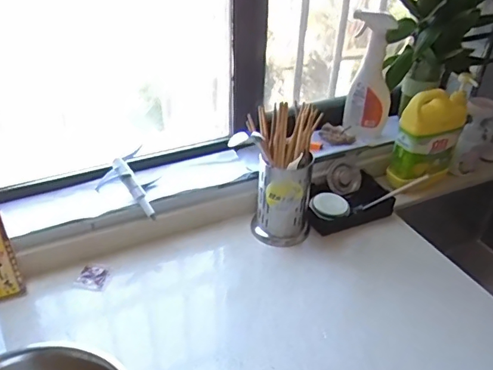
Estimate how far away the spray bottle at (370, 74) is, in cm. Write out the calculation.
Edges: (377, 11), (363, 139)
Real size: about 27.5 cm
Size in the image = sqrt((377 - 363)^2 + (139 - 11)^2) = 129 px
Focal length: about 480 px
Distance = focal length * real size / size in the image = 480 * 27.5 / 129 = 102.3 cm
